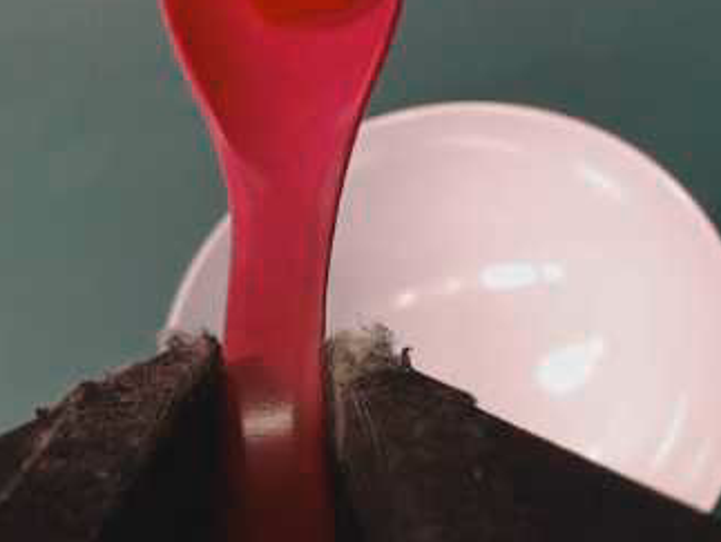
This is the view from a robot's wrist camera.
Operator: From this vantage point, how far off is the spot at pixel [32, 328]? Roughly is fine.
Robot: The depth is 48 centimetres.
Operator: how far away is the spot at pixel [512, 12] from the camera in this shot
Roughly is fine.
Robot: 49 centimetres from the camera.
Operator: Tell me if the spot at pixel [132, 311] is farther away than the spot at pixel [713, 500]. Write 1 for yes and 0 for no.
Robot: 1
